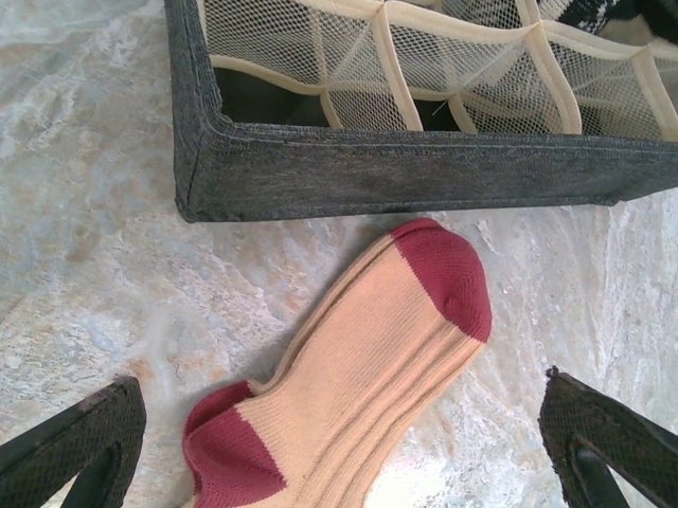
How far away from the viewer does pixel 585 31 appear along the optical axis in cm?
21.7

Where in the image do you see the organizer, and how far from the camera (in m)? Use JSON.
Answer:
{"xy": [424, 175], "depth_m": 0.173}

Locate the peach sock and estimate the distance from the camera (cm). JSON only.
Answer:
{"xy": [359, 360], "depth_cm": 21.9}

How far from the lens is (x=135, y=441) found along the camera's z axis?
0.092m

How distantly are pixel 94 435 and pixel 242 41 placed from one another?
0.170m

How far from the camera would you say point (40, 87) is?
185 mm

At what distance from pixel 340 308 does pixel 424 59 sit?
0.130 m

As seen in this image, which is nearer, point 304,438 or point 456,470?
point 304,438

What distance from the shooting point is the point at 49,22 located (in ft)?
0.623

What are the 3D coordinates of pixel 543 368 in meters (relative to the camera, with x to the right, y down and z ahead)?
(0.134, 0.073, 0.268)

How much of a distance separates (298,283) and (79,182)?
0.111m

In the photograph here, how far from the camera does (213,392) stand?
0.192 meters

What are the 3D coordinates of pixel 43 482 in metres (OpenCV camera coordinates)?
(-0.046, 0.036, 0.065)

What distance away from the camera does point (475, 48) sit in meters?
0.192

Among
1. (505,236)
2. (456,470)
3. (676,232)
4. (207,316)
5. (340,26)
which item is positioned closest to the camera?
(340,26)

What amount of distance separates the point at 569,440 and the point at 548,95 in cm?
17.2

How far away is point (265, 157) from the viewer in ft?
0.422

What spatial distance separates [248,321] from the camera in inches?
8.02

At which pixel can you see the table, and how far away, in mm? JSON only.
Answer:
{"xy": [95, 264], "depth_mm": 183}

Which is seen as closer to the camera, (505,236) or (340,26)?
(340,26)
